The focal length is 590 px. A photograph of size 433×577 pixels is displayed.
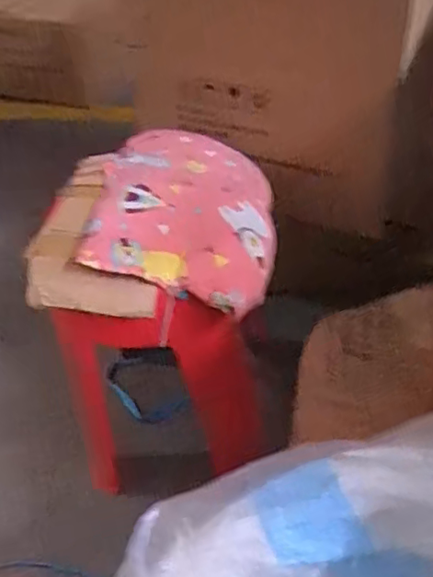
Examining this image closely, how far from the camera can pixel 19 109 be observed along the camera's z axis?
2232mm

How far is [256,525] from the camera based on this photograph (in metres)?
0.455

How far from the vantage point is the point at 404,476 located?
43.4 cm

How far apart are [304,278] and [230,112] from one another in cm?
40.1

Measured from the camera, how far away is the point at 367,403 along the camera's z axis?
1083mm

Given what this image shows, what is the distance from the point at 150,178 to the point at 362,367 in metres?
0.517

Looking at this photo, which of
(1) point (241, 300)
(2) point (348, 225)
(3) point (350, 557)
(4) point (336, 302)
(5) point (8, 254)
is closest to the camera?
(3) point (350, 557)

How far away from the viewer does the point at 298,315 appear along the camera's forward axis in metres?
1.336

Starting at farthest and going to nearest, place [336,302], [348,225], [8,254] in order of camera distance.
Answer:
[8,254]
[336,302]
[348,225]

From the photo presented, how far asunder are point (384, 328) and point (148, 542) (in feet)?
2.404

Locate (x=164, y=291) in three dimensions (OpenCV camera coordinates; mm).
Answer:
(-64, 4, 740)

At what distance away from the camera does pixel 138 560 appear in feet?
1.531

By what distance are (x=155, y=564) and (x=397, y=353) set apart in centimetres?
72.7

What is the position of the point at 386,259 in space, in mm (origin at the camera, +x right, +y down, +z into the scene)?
(364, -63, 1264)

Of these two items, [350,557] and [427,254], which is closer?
[350,557]

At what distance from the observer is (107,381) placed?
1.298m

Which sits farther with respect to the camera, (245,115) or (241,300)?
(245,115)

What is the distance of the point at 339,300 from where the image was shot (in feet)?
4.370

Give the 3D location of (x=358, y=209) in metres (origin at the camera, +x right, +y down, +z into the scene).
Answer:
(0.284, -0.156, 1.188)

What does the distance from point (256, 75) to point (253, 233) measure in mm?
606

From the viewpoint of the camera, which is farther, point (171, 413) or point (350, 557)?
point (171, 413)

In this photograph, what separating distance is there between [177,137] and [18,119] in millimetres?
1456

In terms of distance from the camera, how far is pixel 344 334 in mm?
1102
